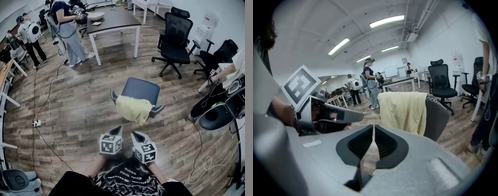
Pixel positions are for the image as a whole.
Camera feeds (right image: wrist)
Tell me the distance from the camera to the garment @ (404, 111). In metres, please. -> 0.18
What depth would a depth sensor at the camera report for the spot at pixel (329, 75), in metres? -> 2.97
Estimate the distance from the camera to the spot at pixel (361, 122). In metres, please. -> 1.37
Which has the lower depth value, the spot at pixel (401, 109) or the spot at pixel (383, 102)? -> spot at pixel (401, 109)
